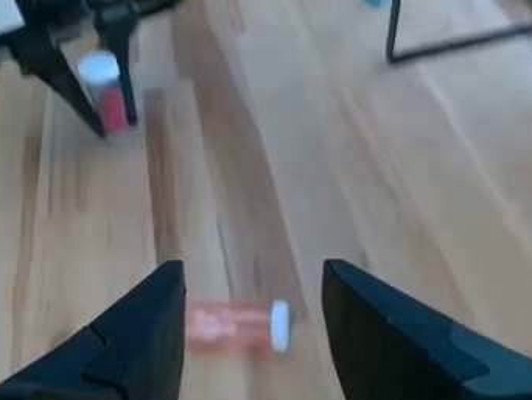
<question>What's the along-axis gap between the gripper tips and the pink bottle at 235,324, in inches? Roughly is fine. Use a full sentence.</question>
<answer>To be level with the pink bottle at 235,324, the gripper must still advance 6in.</answer>
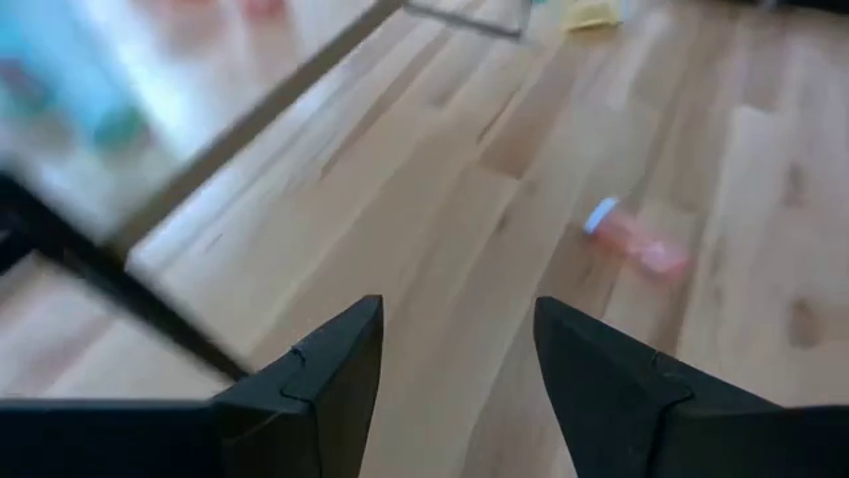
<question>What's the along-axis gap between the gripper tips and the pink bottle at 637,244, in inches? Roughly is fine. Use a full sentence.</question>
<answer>To be level with the pink bottle at 637,244, the gripper must still advance 7in.</answer>
